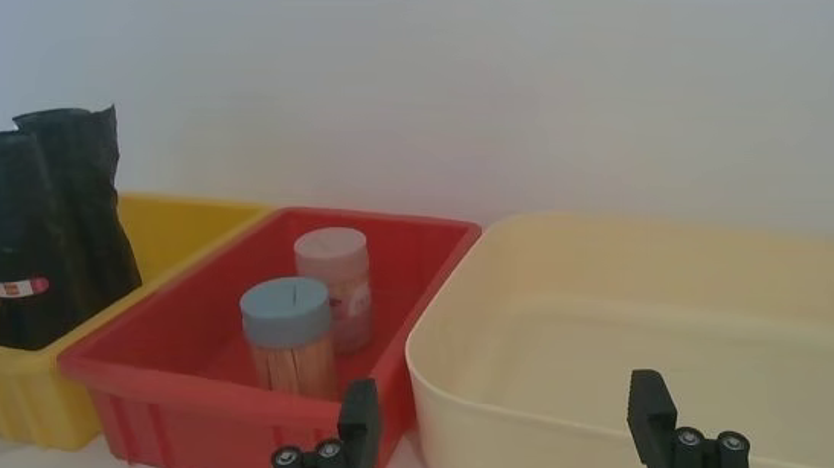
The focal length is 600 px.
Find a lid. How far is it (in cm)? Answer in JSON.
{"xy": [284, 310], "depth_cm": 32.8}
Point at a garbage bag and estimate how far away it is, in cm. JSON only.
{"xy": [60, 256], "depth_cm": 38.0}
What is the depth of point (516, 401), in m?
0.377
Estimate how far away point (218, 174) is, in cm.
58.1
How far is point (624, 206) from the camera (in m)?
0.497
